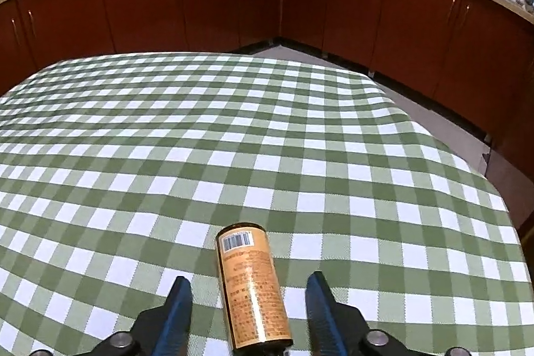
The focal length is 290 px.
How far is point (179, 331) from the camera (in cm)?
9.6
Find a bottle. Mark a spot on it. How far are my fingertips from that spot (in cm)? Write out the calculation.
Where the fingertips would meet: pixel (251, 292), depth ≈ 12.9 cm
Bottle: pixel (253, 304), depth ≈ 10.1 cm
Forward = object depth − fingertip depth = 10.1 − 12.9 = -2.8 cm
Right of the fingertips ≈ 0.0 cm
Down from the fingertips ≈ -0.4 cm
Straight-line distance = √(forward² + right² + down²) = √((-2.8)² + 0.0² + (-0.4)²) = 2.8 cm
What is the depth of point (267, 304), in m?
0.100
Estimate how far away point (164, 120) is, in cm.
22.3
